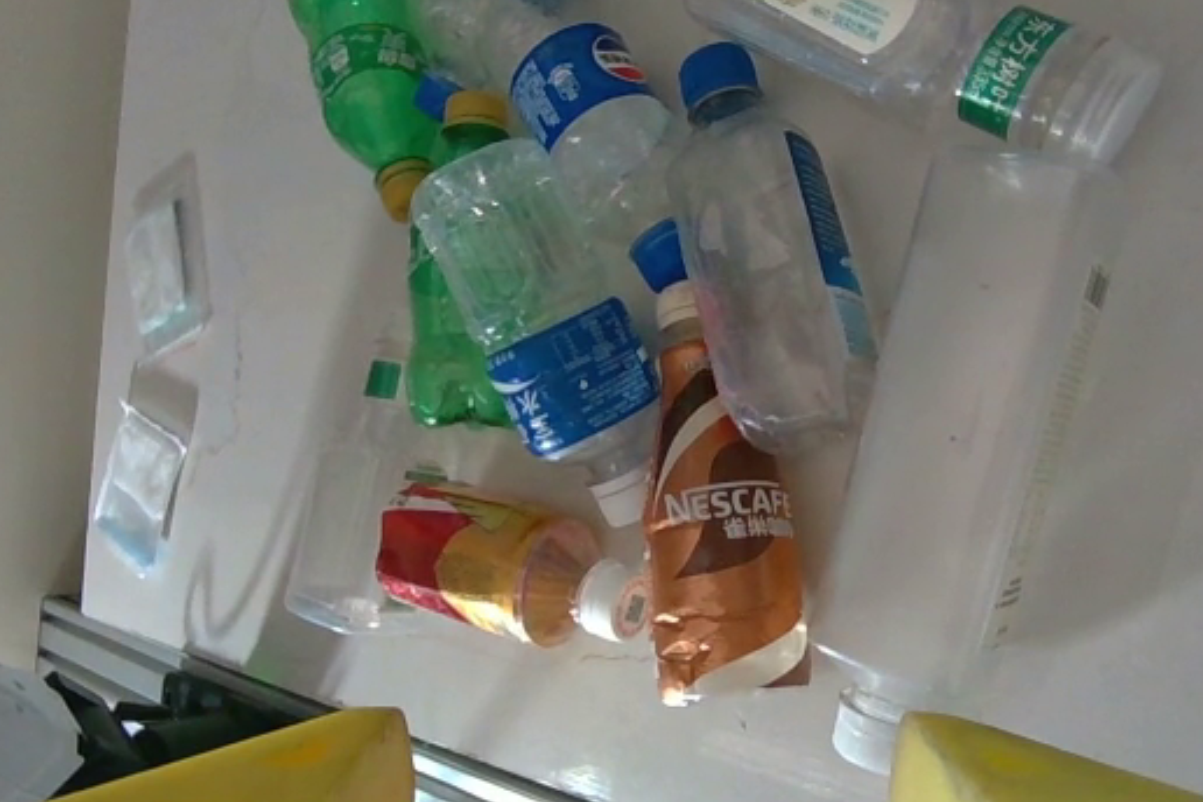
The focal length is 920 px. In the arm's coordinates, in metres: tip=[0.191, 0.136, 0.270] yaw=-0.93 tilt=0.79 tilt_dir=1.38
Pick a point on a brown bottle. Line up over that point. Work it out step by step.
Brown bottle: at (723, 553)
Going straight down, the gripper lands at: (1085, 582)
Error right in the image ≈ -0.109 m
Error up in the image ≈ 0.008 m
Image right, in the arm's axes = (cos(yaw), sin(yaw)) = (cos(-0.93), sin(-0.93)) = (0.598, -0.802)
Image up, in the arm's axes = (-sin(yaw), cos(yaw)) = (0.802, 0.598)
Move = error right × image right + error up × image up = -0.109 × (0.598, -0.802) + 0.008 × (0.802, 0.598) = (-0.059, 0.092) m
Target = tip + move = (0.191, 0.136) + (-0.059, 0.092) = (0.132, 0.228) m
Distance to move = √((-0.059)² + 0.092²) = 0.109 m
Lined up before the move (within 0.02 m)? 0.109 ≥ 0.02, so no
